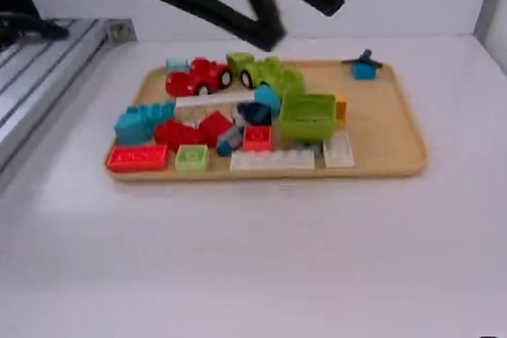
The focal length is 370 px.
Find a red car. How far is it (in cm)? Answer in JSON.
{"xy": [195, 80], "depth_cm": 51.8}
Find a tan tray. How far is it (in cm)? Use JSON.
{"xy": [385, 129], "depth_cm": 48.2}
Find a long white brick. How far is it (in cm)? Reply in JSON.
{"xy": [273, 159], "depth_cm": 42.5}
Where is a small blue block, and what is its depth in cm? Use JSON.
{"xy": [365, 71], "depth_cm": 56.7}
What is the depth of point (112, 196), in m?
0.410
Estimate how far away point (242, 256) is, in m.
0.352
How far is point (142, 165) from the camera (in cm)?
42.2
